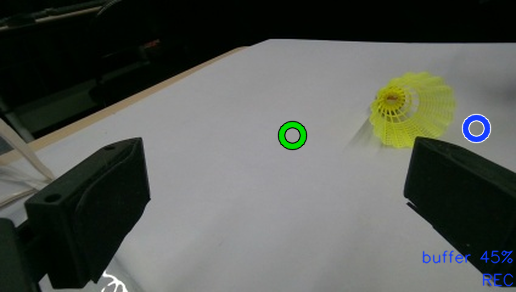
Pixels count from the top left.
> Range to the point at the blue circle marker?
Approximately 240 mm.
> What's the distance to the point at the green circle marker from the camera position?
Roughly 272 mm.
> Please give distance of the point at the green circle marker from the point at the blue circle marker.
My estimate is 168 mm.
